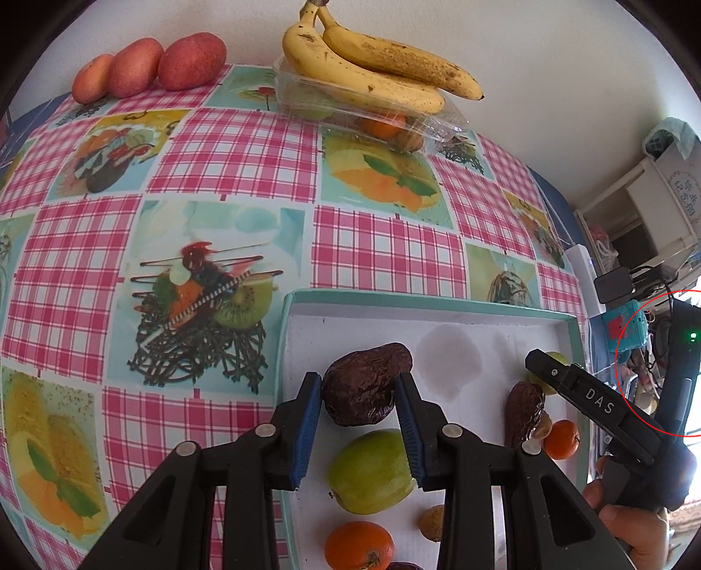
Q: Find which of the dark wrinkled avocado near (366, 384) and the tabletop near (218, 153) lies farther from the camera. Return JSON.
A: {"answer": "tabletop"}
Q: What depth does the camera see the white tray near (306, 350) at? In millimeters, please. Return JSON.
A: {"answer_mm": 136}
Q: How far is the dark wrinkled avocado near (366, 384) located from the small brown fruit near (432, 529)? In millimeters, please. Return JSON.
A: {"answer_mm": 99}
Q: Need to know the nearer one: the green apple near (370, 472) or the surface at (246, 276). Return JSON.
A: {"answer": "green apple near (370, 472)"}
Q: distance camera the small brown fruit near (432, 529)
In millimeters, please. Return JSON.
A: {"answer_mm": 108}
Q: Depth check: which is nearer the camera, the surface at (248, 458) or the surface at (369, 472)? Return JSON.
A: {"answer": "surface at (248, 458)"}
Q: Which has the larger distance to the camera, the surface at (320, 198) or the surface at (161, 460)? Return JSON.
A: {"answer": "surface at (320, 198)"}
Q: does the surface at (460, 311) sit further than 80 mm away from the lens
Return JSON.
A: {"answer": true}
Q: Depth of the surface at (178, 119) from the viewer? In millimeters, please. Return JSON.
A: {"answer_mm": 149}
